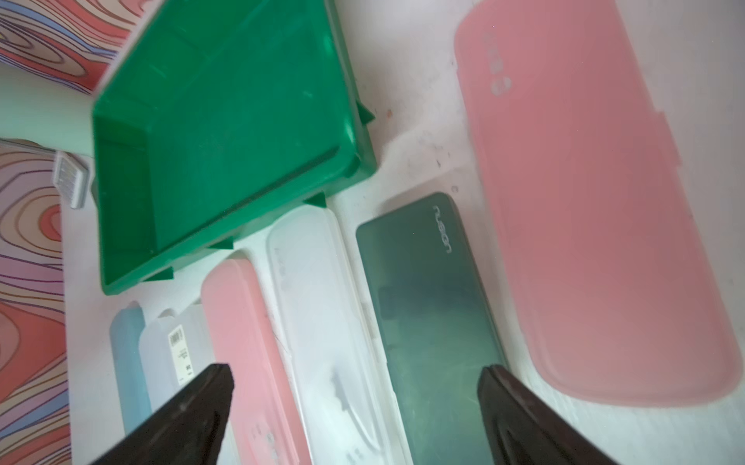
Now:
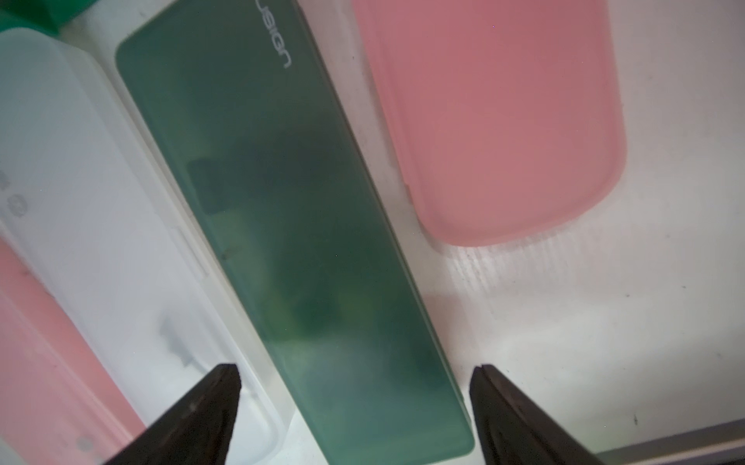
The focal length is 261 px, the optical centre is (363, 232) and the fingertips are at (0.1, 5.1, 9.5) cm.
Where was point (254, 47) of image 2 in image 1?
[429, 239]
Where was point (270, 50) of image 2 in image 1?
[439, 242]
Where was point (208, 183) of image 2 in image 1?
[390, 304]
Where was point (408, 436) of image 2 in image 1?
out of view
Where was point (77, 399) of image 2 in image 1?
[277, 405]
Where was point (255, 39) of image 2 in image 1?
[431, 235]
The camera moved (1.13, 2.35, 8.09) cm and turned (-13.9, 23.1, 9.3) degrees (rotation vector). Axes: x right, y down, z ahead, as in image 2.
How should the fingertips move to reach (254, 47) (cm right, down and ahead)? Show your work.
Match in image 1: (429, 239)
Lens distortion: small, but non-square pixels can throw off triangulation
Depth ≈ 9.9 cm
Right of the camera ≈ -4.1 cm
Down from the camera ≈ -6.5 cm
From the fingertips = (right, down, depth) - fingertips = (-4.1, -6.5, 9.9) - (0.1, 5.1, 9.5) = (-4.2, -11.6, 0.4) cm
Would closing now pinch that exact spot? no
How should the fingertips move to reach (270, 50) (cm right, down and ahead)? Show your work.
Match in image 1: (439, 242)
Lens distortion: small, but non-square pixels can throw off triangulation
Depth ≈ 9.8 cm
Right of the camera ≈ -3.5 cm
Down from the camera ≈ -6.4 cm
From the fingertips = (right, down, depth) - fingertips = (-3.5, -6.4, 9.8) - (0.1, 5.1, 9.5) = (-3.6, -11.5, 0.3) cm
Would closing now pinch that exact spot? no
